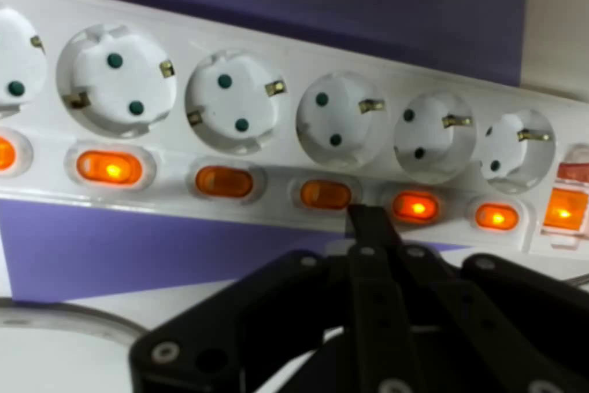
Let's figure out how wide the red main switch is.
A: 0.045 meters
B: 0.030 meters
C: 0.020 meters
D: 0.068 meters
C
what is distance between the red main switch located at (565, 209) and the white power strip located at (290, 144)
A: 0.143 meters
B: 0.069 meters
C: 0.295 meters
A
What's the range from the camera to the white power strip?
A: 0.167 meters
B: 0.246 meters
A
